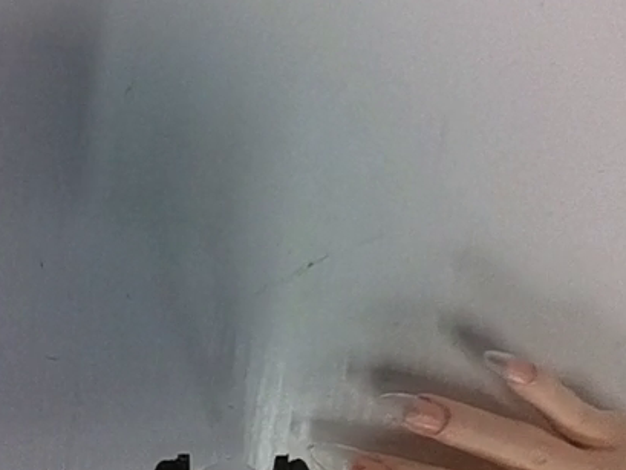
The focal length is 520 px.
How much distance separates the camera from the spot at pixel [383, 280]?

16.4 centimeters

How far away from the viewer does the spot at pixel [335, 107] sit?

16.2 centimeters

How distant is the spot at pixel [492, 383] from the spot at pixel [383, 280]?

5.9 centimeters

At what distance from the camera does the spot at pixel [544, 146] appear?

19.3 centimeters

how far apart the spot at pixel [208, 20] and the spot at pixel [612, 432]

19.6 centimeters

i need the depth for the spot at pixel [612, 432]

15.9 centimeters

